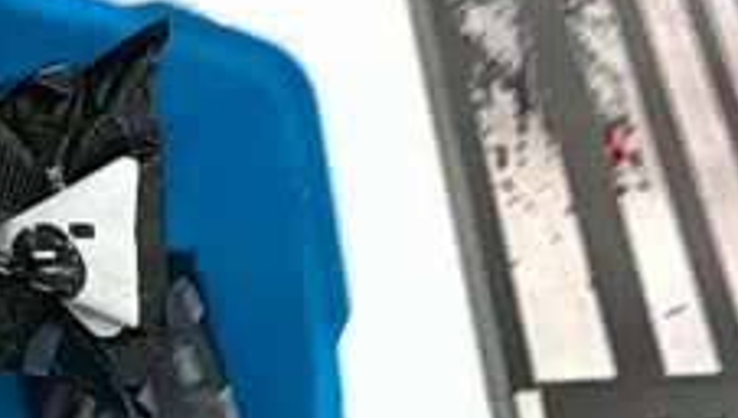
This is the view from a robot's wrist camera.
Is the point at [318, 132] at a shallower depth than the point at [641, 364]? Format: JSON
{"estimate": true}

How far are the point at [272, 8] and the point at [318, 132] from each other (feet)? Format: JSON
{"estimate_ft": 0.5}

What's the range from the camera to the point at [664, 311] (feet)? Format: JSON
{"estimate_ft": 8.3}

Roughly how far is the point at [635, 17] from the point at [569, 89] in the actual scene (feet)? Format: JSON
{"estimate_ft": 3.2}

